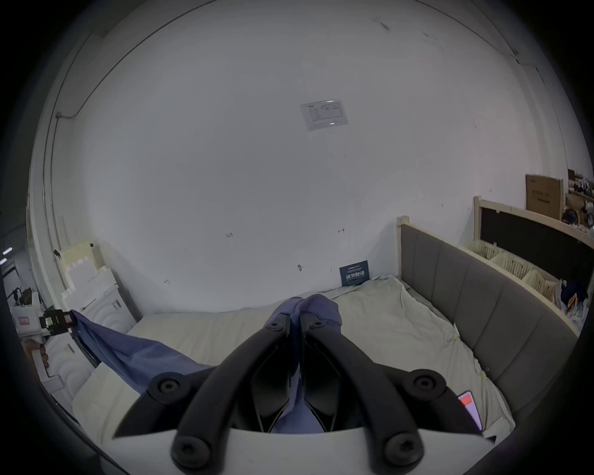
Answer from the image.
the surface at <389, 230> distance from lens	0.91 meters.
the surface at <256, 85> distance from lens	0.70 meters.
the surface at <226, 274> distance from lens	0.99 meters.
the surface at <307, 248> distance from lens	0.95 meters.
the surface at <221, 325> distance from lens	0.88 meters.
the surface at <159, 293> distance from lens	1.06 meters.
